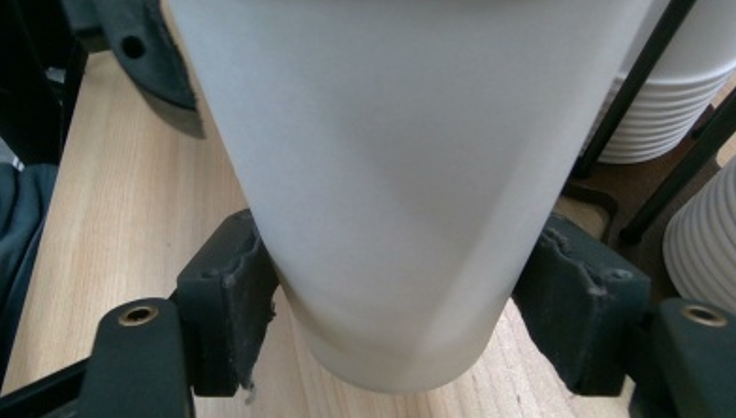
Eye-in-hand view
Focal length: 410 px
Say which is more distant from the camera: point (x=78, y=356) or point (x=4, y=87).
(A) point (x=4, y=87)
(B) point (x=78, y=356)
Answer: (A)
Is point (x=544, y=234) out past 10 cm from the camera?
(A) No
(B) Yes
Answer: (A)
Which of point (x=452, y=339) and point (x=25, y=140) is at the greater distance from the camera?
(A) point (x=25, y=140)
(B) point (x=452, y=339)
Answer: (A)
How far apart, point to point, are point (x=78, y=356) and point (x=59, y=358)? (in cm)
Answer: 0.9 cm
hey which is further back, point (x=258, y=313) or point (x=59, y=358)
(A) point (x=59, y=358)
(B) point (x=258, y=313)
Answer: (A)
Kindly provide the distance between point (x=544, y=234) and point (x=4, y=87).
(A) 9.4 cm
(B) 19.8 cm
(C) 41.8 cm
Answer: (C)
